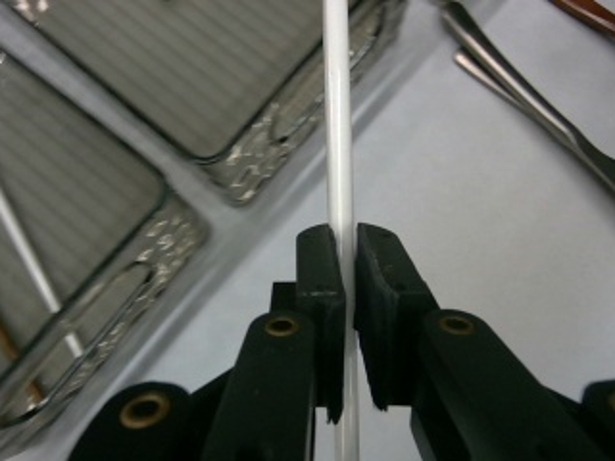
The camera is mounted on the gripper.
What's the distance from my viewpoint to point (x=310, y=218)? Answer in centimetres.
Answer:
approx. 23.4 centimetres
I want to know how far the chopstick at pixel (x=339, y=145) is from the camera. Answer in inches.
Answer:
approx. 3.7 inches
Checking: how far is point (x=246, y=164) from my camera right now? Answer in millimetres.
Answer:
approx. 187 millimetres
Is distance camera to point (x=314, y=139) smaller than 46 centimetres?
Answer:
yes
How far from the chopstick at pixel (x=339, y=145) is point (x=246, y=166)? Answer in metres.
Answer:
approx. 0.100 metres
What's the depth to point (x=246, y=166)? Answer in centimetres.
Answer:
approx. 18.8 centimetres
